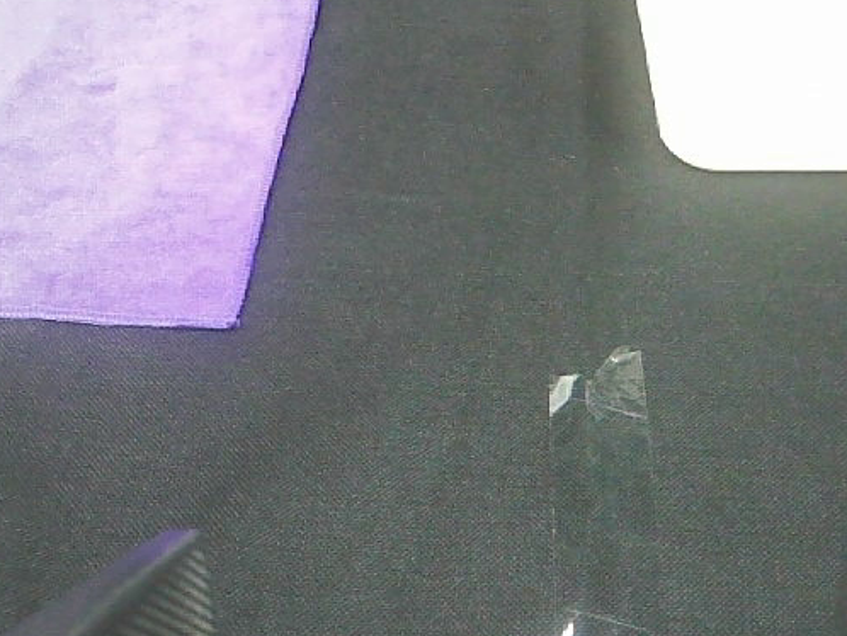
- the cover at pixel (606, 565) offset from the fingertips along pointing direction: 7.5 inches
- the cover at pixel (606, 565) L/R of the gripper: right
